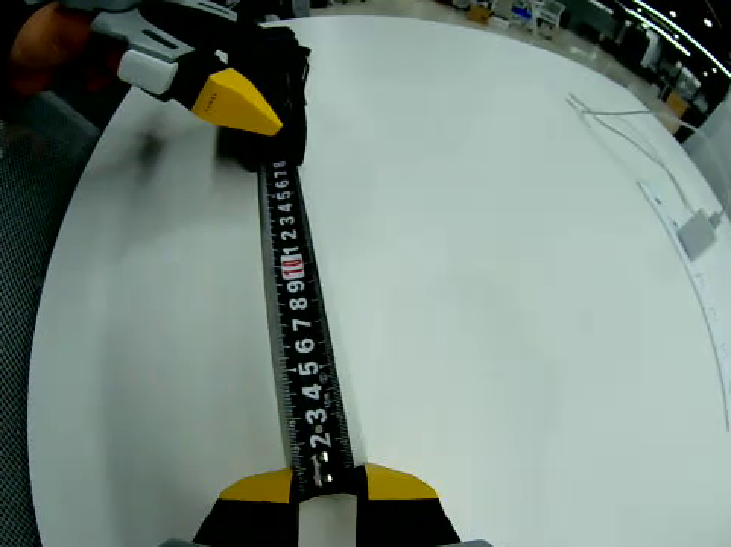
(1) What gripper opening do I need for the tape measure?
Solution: 2.5 centimetres.
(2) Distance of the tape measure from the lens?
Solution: 12.4 centimetres.
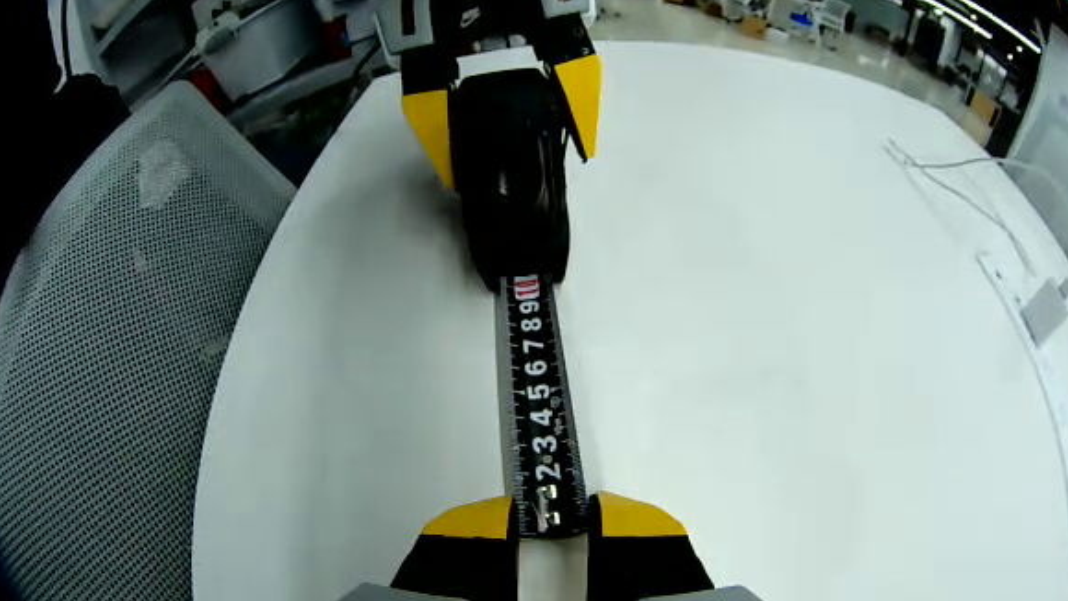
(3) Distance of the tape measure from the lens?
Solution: 11.3 centimetres.
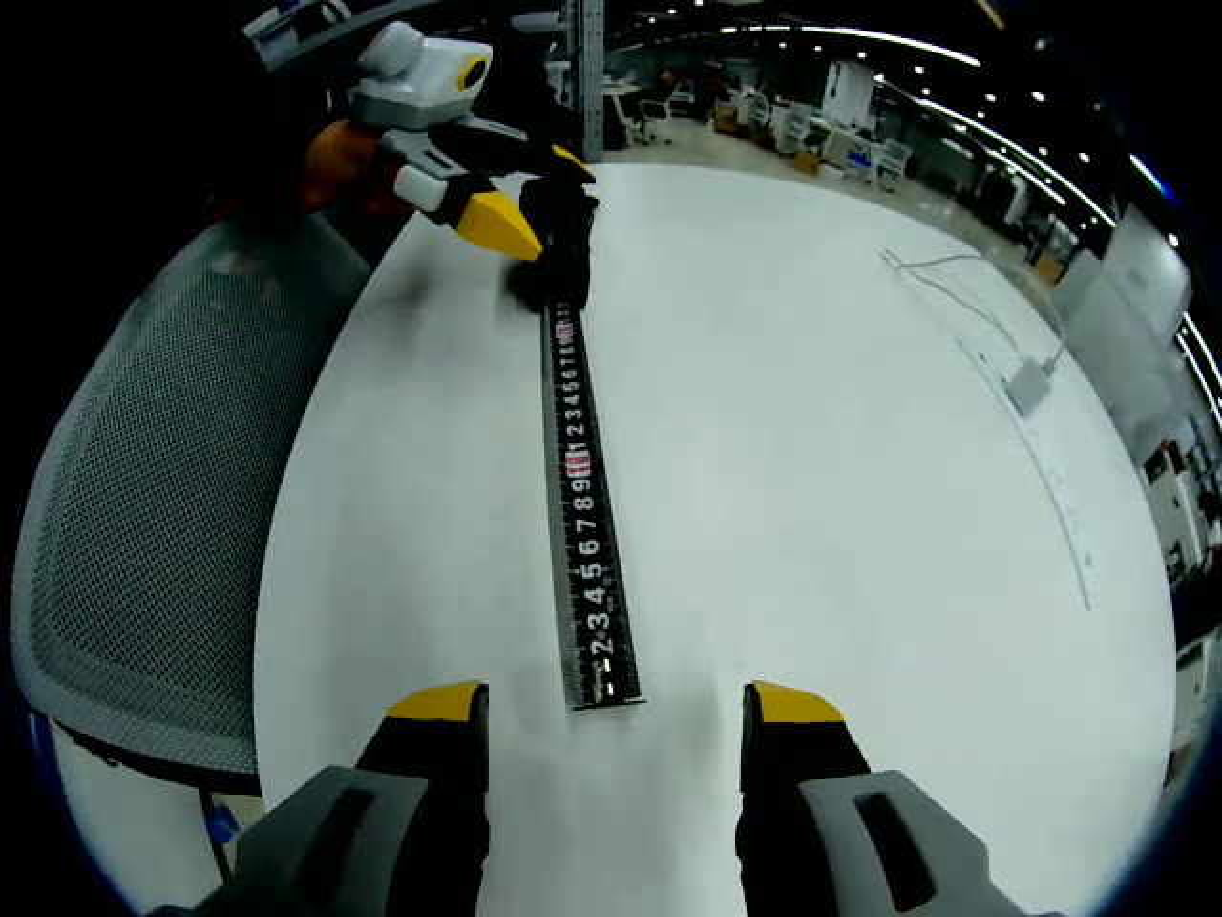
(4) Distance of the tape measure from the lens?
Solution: 13.8 centimetres.
